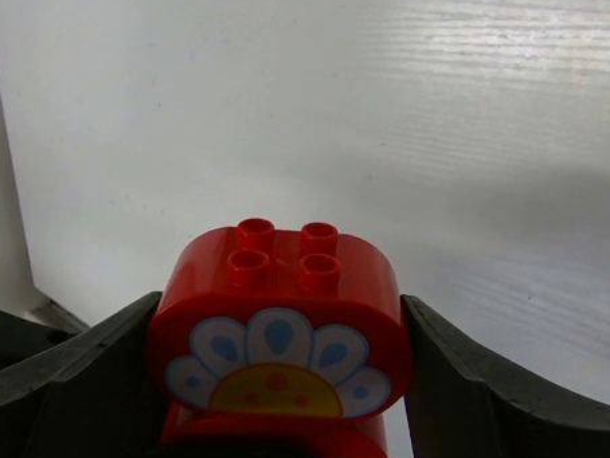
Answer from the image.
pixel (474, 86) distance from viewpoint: 23.2 centimeters
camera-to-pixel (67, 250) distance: 55.5 centimeters
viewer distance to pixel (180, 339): 11.7 centimeters
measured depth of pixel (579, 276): 22.3 centimeters
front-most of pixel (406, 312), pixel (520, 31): pixel (406, 312)
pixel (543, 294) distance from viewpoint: 23.5 centimeters
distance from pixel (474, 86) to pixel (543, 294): 9.8 centimeters
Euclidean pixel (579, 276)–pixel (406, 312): 13.3 centimeters
